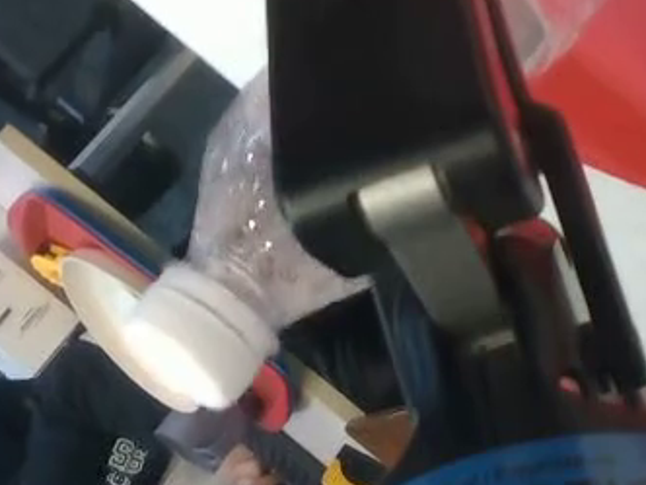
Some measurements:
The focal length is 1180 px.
Straight-line distance, the spot at pixel <80, 228> to the bottle located at <246, 207>: 101 cm.
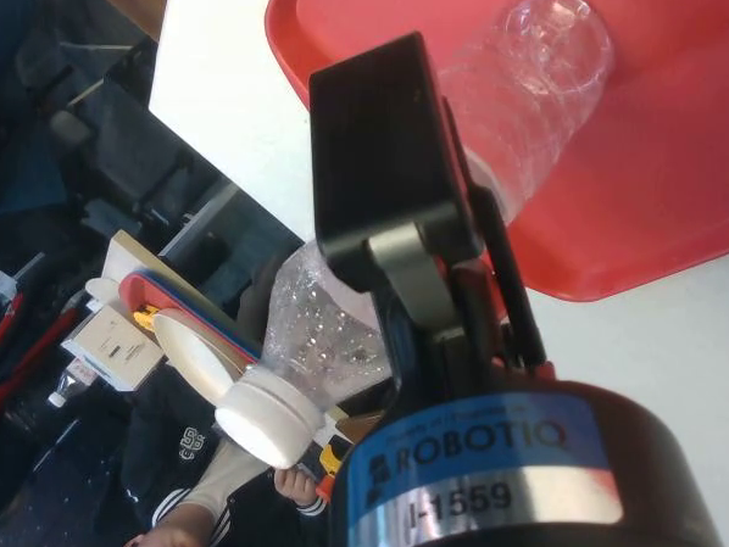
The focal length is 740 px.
Straight-line distance, the spot at pixel <88, 113> to the spot at pixel <140, 60>: 88 cm.
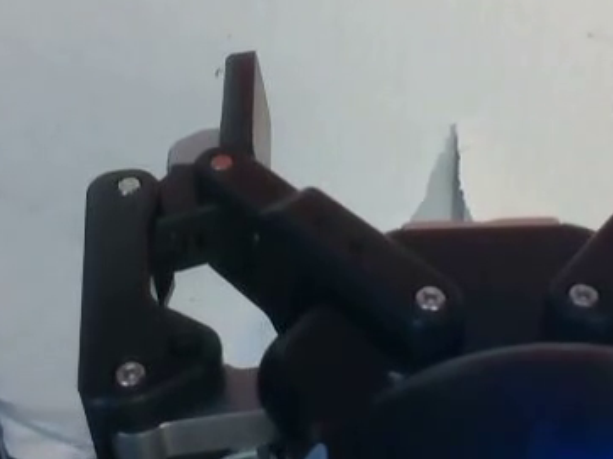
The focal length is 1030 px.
Straight-line distance, the spot at pixel <579, 138> to the spot at pixel <83, 44>: 32 cm.
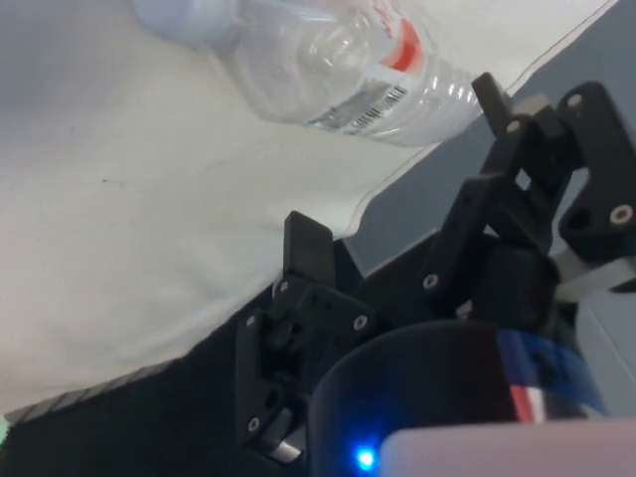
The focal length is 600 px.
Straight-line distance, the spot at pixel <118, 70> to the spot at pixel <380, 160>: 31 cm.
